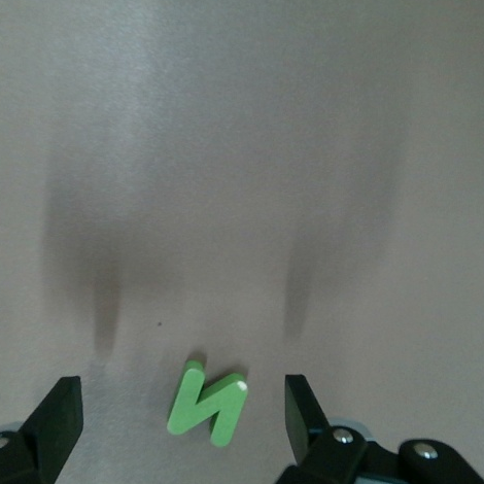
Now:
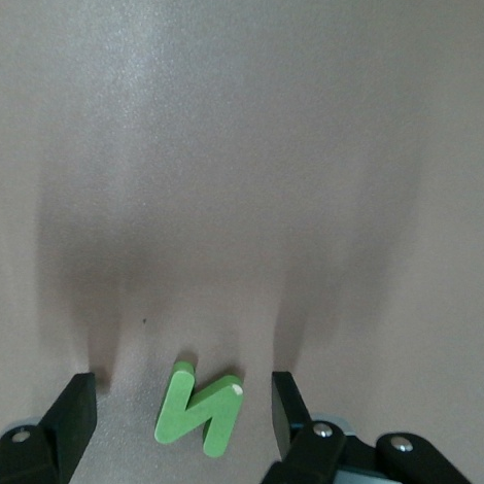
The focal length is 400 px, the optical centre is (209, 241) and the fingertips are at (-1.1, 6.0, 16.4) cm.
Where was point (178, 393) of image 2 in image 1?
[189, 389]
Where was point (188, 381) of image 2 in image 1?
[199, 378]
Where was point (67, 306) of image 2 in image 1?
[73, 307]
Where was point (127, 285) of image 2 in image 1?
[136, 288]
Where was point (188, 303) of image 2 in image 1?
[197, 307]
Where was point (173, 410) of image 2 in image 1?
[184, 404]
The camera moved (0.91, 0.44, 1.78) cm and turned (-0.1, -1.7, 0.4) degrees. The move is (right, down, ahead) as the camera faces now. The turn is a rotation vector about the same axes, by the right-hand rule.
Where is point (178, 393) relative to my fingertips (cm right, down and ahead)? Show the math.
In image 1: (189, 389)
Lens distortion: small
Without the rotation = (189, 389) rotated by (0.1, 1.7, -0.4) degrees = (202, 388)
Shift in x = 202 - 178 = 24 px
Pixels from centre = 202 - 209 = -7 px
Depth = (focal length × move right - pixels from centre × move ahead) / shift = (400 × 0.91 - (-7) × 1.78) / 24 = (364 - (-12.46)) / 24 = 376.46 / 24 = 15.7 cm
Right of the camera = (x - centre x) × depth / focal length = (178 - 209) × 15.7 / 400 = -1.2 cm
Down from the camera = (y - centre y) × depth / focal length = (393 - 241) × 15.7 / 400 = 6.0 cm
Offset = (right, down, depth) - fingertips = (-1.2, 6.0, 15.7) - (-1.1, 6.0, 16.4) = (-0.1, 0.0, -0.7) cm
Between the fingers? yes
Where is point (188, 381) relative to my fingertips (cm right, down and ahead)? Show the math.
In image 1: (199, 378)
Lens distortion: small
Without the rotation = (199, 378) rotated by (0.1, 1.7, -0.4) degrees = (212, 377)
Shift in x = 212 - 188 = 24 px
Pixels from centre = 212 - 209 = 3 px
Depth = (focal length × move right - pixels from centre × move ahead) / shift = (400 × 0.91 - 3 × 1.78) / 24 = (364 - 5.34) / 24 = 358.66 / 24 = 14.9 cm
Right of the camera = (x - centre x) × depth / focal length = (188 - 209) × 14.9 / 400 = -0.8 cm
Down from the camera = (y - centre y) × depth / focal length = (381 - 241) × 14.9 / 400 = 5.2 cm
Offset = (right, down, depth) - fingertips = (-0.8, 5.2, 14.9) - (-1.1, 6.0, 16.4) = (0.3, -0.8, -1.5) cm
Between the fingers? yes
